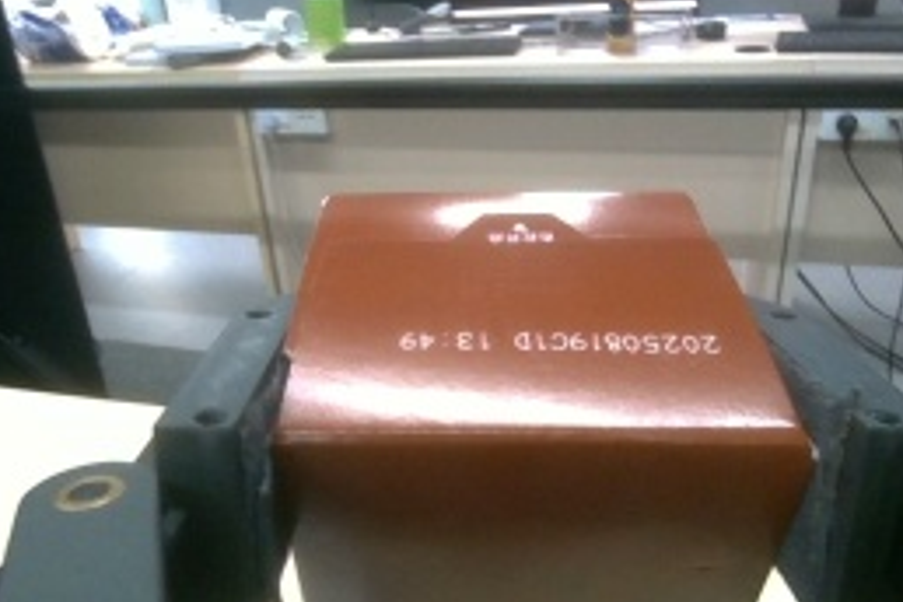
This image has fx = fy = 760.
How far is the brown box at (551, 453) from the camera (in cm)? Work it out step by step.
True span ≈ 4.8 cm
Edges: (278, 453), (810, 453)
Apparent span = 810 − 278 = 532 px
Distance = focal length × true span / apparent span = 760 × 4.8 / 532 = 6.9 cm
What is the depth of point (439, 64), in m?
1.583
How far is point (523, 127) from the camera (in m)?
1.605
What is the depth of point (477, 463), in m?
0.068
